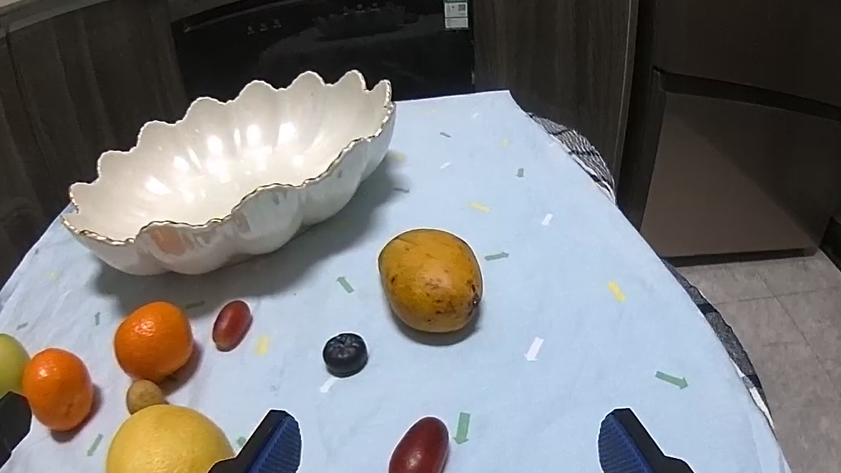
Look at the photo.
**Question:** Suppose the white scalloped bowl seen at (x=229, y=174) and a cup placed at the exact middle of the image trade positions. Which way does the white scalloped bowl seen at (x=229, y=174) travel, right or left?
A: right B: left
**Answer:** A

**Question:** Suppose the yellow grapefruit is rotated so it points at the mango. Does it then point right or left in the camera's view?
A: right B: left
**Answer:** A

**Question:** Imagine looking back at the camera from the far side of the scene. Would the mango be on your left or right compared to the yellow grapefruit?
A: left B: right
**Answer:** A

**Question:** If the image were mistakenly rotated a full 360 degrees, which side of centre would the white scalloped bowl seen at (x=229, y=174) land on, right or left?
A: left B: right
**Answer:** A

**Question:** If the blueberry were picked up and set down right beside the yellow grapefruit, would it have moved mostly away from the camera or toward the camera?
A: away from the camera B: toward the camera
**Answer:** B

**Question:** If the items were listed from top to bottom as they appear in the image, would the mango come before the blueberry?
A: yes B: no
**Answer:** A

